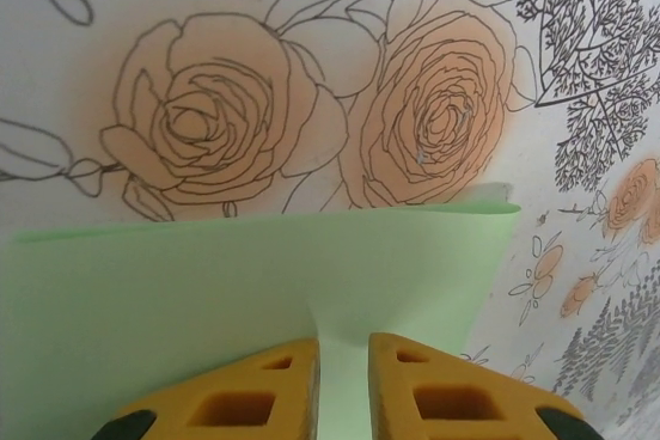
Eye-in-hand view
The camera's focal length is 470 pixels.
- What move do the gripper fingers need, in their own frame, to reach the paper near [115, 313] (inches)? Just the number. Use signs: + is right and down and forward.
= (-1.3, -1.1, -0.8)
